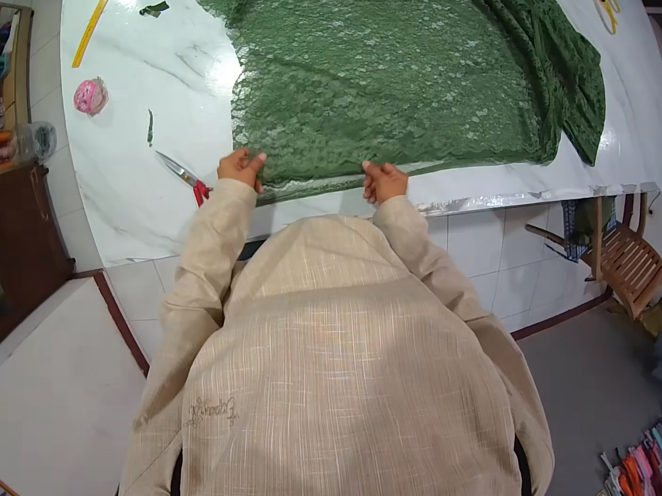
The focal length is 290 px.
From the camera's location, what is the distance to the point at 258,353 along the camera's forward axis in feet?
0.65

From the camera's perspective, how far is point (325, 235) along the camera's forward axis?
1.277ft

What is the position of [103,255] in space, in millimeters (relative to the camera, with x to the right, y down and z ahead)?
(-550, 16, 545)

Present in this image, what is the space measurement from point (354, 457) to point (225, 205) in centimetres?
35.8

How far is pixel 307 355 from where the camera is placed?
20.1 cm

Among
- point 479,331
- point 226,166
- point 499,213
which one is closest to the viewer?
point 479,331

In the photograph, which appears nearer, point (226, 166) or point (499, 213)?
point (226, 166)

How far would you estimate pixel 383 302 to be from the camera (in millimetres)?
237

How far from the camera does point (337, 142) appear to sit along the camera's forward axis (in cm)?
49.8

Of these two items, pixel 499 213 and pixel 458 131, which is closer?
pixel 458 131

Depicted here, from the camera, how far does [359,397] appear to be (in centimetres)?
18.6

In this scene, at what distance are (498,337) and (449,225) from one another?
1188 millimetres

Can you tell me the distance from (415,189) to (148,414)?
22.47 inches

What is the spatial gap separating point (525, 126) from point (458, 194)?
0.26 m

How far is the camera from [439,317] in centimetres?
22.7

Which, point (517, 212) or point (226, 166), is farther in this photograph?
point (517, 212)

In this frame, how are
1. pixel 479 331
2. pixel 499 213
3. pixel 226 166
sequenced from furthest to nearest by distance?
pixel 499 213 > pixel 226 166 > pixel 479 331

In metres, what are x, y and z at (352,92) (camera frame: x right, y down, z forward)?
(0.044, -0.283, 0.472)

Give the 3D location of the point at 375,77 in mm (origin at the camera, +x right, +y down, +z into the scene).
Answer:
(90, -316, 464)

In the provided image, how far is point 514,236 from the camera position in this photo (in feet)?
4.82

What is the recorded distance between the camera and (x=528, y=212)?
4.529 ft

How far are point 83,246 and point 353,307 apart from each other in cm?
185.8

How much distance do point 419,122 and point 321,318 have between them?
443mm
